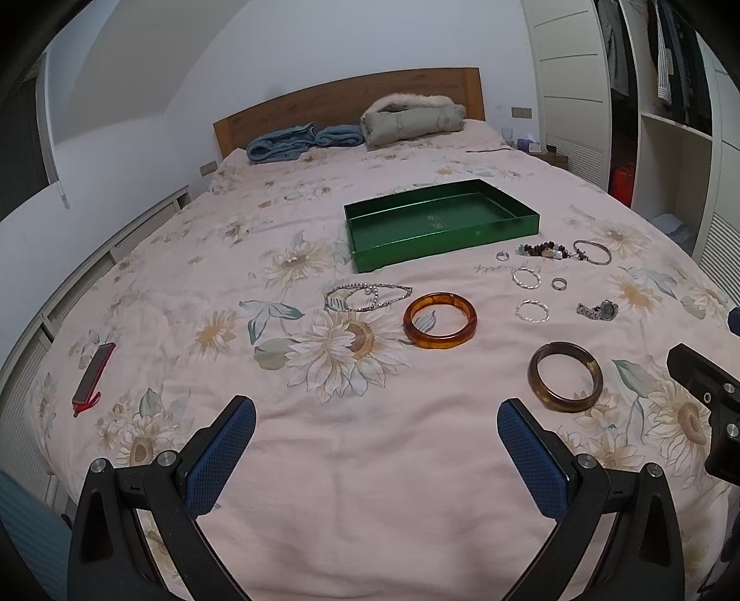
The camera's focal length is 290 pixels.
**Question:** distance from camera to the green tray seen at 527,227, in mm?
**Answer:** 383 millimetres

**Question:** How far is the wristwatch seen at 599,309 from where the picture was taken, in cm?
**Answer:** 25.1 centimetres

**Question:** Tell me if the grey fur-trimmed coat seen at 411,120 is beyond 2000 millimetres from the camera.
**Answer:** no

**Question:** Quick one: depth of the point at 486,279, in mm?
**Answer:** 328 millimetres

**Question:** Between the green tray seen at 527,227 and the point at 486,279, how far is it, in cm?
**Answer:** 14.8 centimetres

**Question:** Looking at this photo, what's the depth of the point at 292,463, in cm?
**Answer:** 19.7 centimetres

